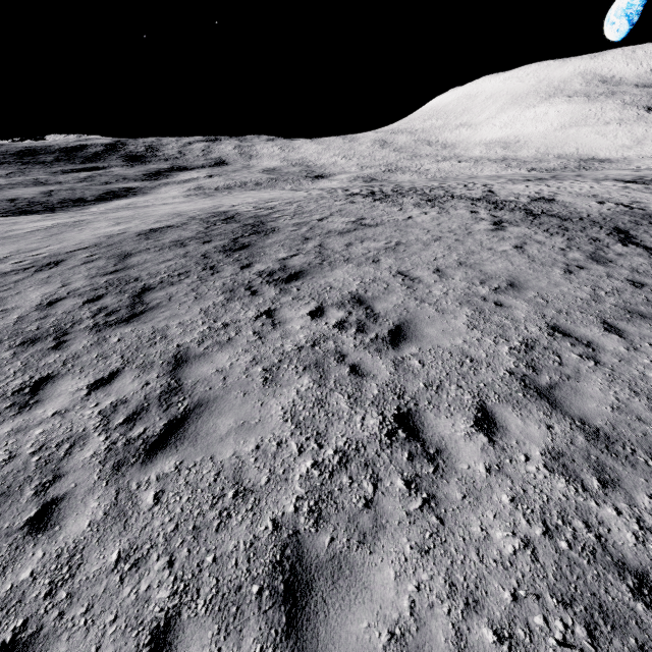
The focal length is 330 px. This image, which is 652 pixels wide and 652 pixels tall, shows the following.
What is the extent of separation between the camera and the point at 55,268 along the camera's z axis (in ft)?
35.4

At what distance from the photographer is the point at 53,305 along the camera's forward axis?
8.13 meters

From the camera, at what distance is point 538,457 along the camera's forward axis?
3770 millimetres

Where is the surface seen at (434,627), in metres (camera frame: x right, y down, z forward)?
(0.83, 2.29, 2.48)

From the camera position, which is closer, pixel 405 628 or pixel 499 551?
pixel 405 628

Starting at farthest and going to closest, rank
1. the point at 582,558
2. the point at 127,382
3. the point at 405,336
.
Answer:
the point at 405,336 → the point at 127,382 → the point at 582,558

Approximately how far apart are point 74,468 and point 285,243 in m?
10.2

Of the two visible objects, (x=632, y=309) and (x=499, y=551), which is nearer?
(x=499, y=551)

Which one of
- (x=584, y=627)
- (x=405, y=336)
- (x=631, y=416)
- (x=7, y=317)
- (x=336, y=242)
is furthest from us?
(x=336, y=242)

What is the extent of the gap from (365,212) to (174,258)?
37.1ft

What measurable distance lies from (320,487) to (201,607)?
1.41 meters

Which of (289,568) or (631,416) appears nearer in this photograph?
(289,568)

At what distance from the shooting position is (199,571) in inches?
113

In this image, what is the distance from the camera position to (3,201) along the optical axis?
6781cm

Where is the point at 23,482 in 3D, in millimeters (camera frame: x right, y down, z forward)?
(-3442, 1782, 3715)

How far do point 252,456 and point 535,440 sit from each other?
3.45 metres

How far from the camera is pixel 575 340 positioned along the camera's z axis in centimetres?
593

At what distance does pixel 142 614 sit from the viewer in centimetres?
261

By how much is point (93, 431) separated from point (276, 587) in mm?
3247

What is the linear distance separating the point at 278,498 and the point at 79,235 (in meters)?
17.3

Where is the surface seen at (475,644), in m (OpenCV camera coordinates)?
(1.09, 2.33, 2.39)

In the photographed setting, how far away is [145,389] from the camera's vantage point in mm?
5098

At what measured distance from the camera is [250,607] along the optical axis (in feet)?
8.61
